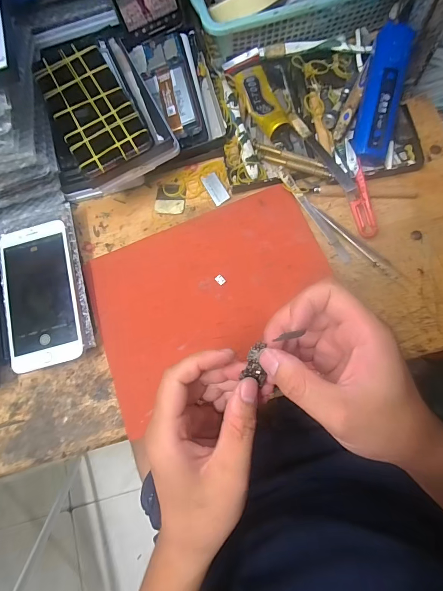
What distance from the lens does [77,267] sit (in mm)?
362

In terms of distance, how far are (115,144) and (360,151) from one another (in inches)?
9.90

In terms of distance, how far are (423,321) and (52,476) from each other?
1.140 m

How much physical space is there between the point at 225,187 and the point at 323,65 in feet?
0.632

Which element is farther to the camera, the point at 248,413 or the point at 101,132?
the point at 101,132

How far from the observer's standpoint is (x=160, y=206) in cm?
39.3

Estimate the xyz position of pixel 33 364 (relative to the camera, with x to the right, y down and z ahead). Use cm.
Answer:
(-18.9, 6.9, 33.2)

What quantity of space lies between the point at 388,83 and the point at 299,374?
0.316 metres

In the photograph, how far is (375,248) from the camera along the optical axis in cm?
35.2

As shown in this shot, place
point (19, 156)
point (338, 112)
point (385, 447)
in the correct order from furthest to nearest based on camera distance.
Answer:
point (338, 112), point (19, 156), point (385, 447)

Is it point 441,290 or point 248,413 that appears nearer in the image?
point 248,413

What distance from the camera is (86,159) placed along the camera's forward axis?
325 mm

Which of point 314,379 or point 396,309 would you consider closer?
point 314,379

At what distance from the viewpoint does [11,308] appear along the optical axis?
1.155ft

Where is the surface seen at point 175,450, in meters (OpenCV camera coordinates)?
(-0.029, 0.099, 0.211)

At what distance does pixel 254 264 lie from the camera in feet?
1.175

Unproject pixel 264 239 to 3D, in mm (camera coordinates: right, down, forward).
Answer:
(47, -61, 363)

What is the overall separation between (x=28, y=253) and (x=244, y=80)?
1.026 feet

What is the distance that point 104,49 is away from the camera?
36.4cm

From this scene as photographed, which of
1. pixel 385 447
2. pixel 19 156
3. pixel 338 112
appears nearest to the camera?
pixel 385 447

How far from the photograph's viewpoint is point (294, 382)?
210 millimetres

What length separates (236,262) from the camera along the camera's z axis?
0.362 metres

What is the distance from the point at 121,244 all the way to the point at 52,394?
18.1 centimetres
